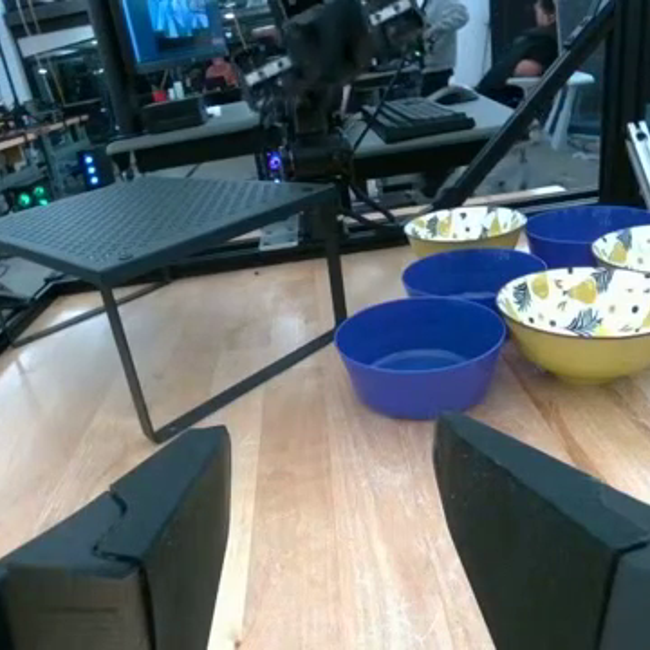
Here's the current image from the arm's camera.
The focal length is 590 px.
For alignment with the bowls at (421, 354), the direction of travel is right.
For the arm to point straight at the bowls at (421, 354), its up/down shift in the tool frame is 12.2 cm down.
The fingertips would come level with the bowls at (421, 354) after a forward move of 33.7 cm.
